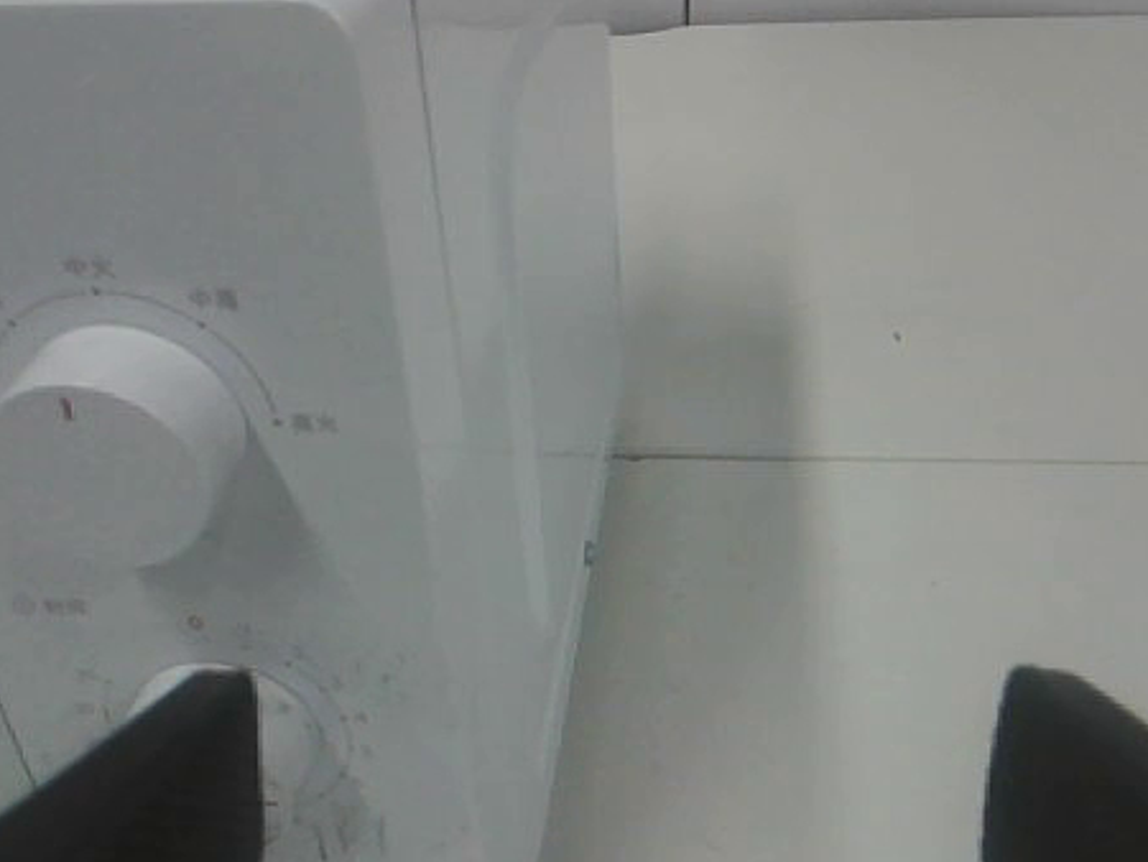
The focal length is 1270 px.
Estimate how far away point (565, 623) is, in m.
0.386
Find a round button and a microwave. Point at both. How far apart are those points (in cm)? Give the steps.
Round button: at (110, 447), depth ≈ 19.8 cm
Microwave: at (213, 289), depth ≈ 20.0 cm
Gap in the image plane ≈ 2.9 cm
Depth gap = 20.0 - 19.8 = 0.2 cm
Distance = √(gap in the image plane² + depth gap²) = √(2.9² + 0.2²) = 2.9 cm
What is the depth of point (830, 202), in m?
0.734
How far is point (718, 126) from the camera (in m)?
0.845
